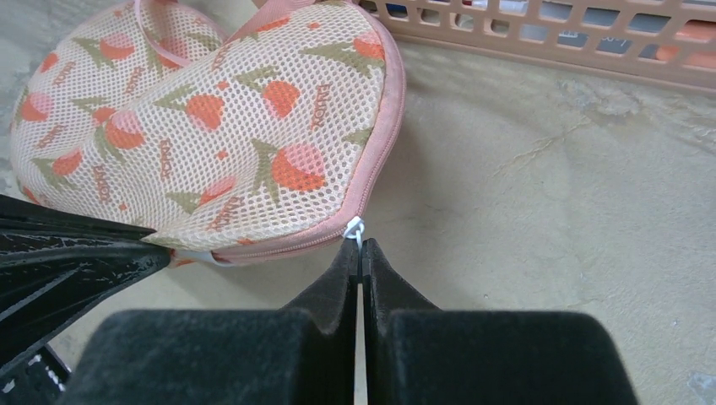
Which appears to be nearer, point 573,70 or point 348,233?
point 348,233

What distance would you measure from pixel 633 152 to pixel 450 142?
3.99 inches

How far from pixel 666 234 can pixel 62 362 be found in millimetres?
418

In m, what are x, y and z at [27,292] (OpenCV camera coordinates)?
(-0.116, 0.029, 0.124)

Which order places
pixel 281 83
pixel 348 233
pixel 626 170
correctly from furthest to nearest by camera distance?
1. pixel 626 170
2. pixel 281 83
3. pixel 348 233

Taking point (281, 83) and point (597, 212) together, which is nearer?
point (281, 83)

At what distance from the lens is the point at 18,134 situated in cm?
23.3

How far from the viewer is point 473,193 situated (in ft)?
0.724

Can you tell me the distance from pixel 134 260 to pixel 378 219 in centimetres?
13.5

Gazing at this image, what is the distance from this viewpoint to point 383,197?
235 mm

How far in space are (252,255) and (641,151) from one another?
0.213 metres

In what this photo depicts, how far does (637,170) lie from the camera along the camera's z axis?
0.200 m

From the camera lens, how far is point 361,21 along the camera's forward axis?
0.576 feet

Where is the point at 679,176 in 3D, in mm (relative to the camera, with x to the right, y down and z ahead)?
(170, -17, 194)

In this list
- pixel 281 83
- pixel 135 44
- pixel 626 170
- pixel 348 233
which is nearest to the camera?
pixel 348 233

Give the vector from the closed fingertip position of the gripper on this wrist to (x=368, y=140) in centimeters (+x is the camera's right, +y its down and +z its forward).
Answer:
(0.3, -4.3, 0.0)

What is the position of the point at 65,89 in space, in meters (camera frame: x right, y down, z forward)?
(-0.200, -0.079, 0.240)

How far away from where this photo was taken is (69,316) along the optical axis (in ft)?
0.469

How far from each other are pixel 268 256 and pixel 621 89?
0.217 m

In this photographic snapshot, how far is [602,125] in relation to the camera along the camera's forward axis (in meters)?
0.209

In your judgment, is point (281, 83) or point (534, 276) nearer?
point (281, 83)

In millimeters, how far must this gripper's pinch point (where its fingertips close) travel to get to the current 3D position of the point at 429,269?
84

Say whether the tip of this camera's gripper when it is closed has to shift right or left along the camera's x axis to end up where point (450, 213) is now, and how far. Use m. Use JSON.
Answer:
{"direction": "right", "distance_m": 0.054}

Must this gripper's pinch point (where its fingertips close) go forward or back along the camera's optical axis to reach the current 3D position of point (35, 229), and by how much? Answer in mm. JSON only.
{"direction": "back", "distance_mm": 26}

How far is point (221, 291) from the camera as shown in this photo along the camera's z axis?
254 millimetres

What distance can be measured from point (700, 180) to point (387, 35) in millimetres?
182

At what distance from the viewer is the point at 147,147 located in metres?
0.195
